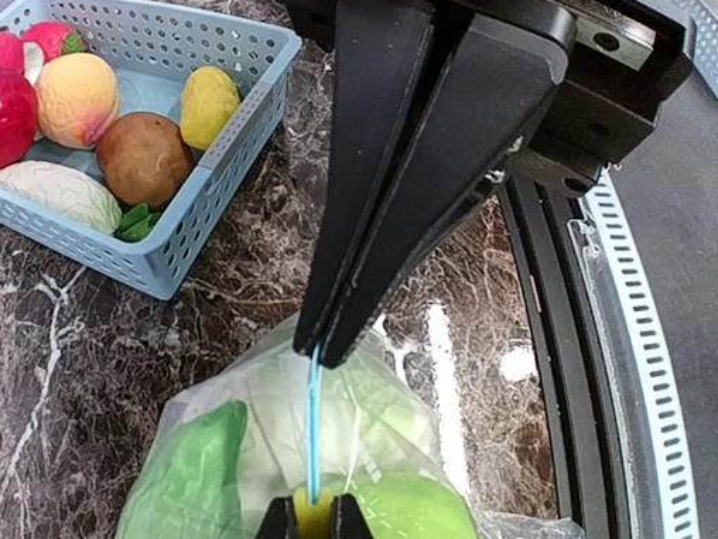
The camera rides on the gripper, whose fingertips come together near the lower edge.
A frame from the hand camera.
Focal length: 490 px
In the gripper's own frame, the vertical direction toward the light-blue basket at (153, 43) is up.
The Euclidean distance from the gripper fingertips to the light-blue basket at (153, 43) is 0.401 m.
